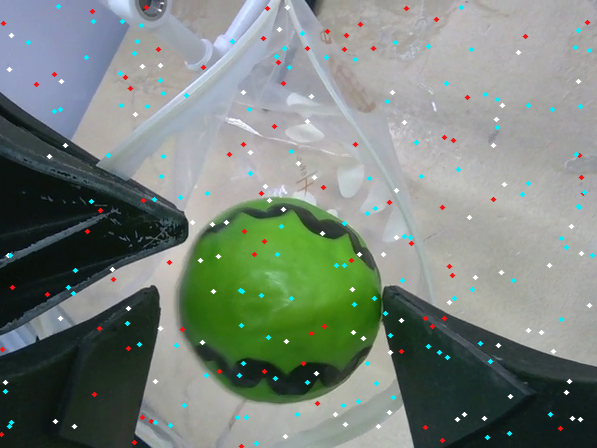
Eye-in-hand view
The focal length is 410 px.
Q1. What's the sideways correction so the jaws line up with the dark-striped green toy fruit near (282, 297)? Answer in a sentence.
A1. The arm's lateral step to align the jaws with the dark-striped green toy fruit near (282, 297) is 0.4 cm to the right.

